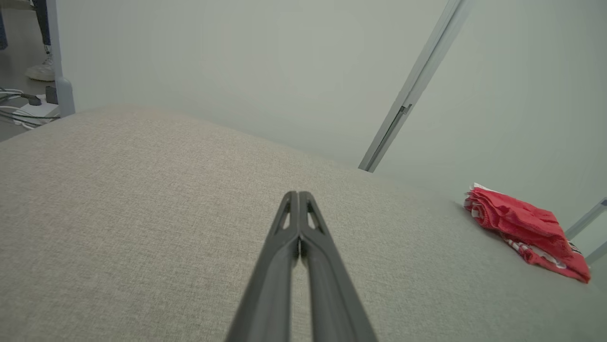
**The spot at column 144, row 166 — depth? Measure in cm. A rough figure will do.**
~27 centimetres

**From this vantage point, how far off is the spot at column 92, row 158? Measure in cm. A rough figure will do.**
~25 centimetres

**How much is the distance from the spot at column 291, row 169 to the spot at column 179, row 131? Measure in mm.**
~188 millimetres

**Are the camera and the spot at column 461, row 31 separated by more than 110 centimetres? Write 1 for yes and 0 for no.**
0

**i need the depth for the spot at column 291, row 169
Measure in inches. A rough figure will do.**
~15 inches

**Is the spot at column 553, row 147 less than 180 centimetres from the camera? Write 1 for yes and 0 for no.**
1

